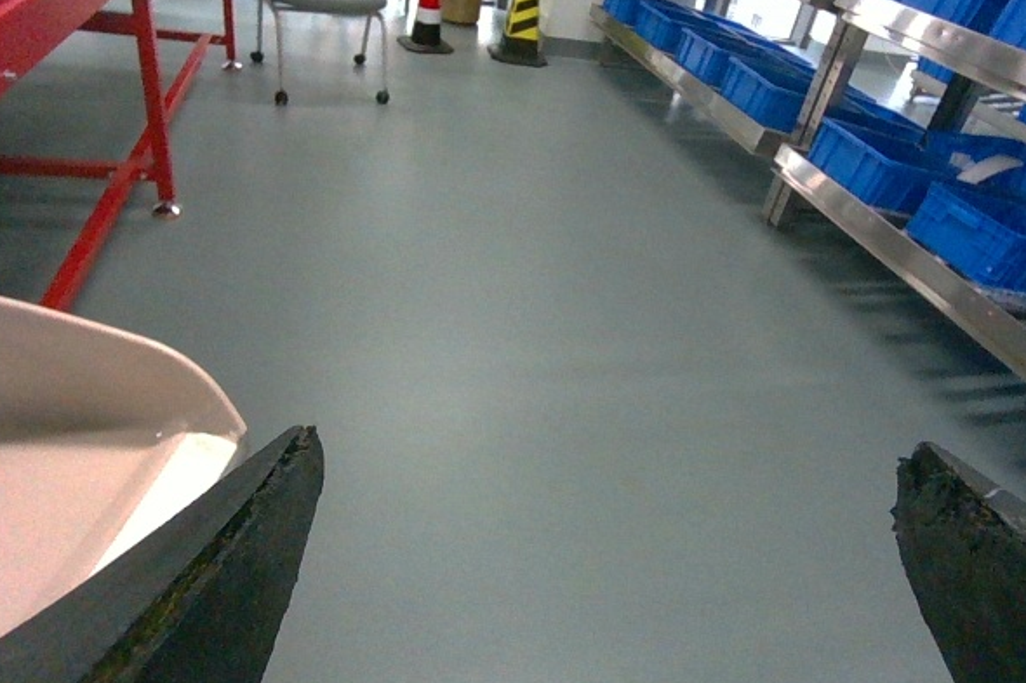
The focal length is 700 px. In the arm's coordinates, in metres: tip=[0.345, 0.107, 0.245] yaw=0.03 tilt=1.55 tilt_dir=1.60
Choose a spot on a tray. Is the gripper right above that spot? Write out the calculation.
Tray: pixel (80, 447)
Going straight down, the gripper lands: below the image
Gap right in the image: about -0.152 m
Gap up in the image: about 0.094 m
Image right, in the arm's axes = (cos(yaw), sin(yaw)) = (cos(0.03), sin(0.03)) = (1.000, 0.030)
Image up, in the arm's axes = (-sin(yaw), cos(yaw)) = (-0.030, 1.000)
Move = gap right * image right + gap up * image up = -0.152 * (1.000, 0.030) + 0.094 * (-0.030, 1.000) = (-0.155, 0.089) m
New position = tip + move = (0.345, 0.107) + (-0.155, 0.089) = (0.190, 0.196) m
Distance to move = sqrt((-0.155)^2 + 0.089^2) = 0.179 m
Lined up (within 0.02 m)? 0.179 >= 0.02, so no
